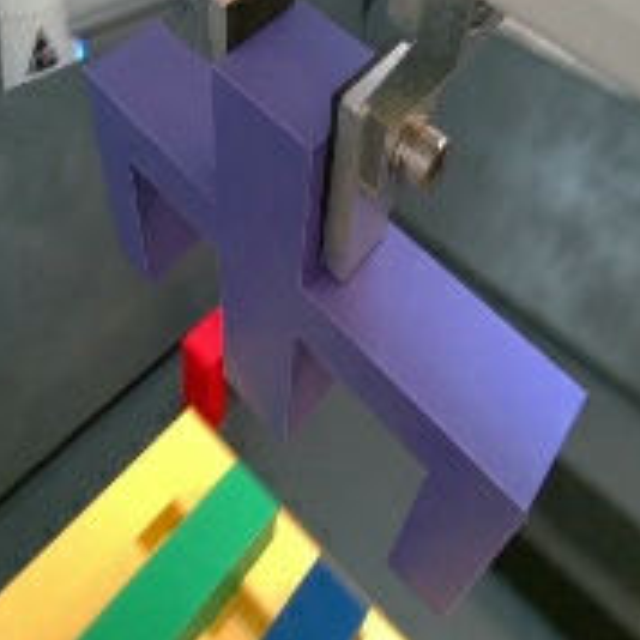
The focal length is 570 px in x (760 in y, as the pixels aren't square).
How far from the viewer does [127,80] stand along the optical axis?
0.559 ft

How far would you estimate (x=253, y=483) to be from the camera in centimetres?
35.9

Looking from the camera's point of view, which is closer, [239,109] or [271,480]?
[239,109]

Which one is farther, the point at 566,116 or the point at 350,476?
the point at 566,116

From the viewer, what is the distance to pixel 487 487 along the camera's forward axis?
0.127 metres

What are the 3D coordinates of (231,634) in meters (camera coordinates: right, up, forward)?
(-0.056, -0.148, 0.352)

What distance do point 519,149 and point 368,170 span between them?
58.4cm

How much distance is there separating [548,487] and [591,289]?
20.1 cm

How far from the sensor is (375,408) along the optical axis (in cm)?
14.4

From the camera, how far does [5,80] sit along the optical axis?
0.545 meters

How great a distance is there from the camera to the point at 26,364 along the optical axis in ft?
1.357

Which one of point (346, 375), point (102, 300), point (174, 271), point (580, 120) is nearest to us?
point (346, 375)

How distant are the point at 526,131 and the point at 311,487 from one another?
39.4 cm

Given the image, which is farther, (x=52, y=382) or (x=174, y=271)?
(x=174, y=271)

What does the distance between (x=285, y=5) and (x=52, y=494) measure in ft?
1.233

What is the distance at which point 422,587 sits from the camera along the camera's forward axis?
174 millimetres

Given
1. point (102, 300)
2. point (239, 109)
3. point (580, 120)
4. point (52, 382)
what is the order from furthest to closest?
point (580, 120) > point (102, 300) > point (52, 382) > point (239, 109)

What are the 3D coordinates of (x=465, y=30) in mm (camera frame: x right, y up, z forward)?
(24, 37, 97)

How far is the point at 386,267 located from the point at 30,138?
380 millimetres

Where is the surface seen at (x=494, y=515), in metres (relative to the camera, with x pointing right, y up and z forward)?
(0.038, -0.033, 0.130)

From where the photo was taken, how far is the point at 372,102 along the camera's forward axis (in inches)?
4.23

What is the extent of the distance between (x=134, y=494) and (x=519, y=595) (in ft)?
0.958

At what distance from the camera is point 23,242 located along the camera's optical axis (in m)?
0.415
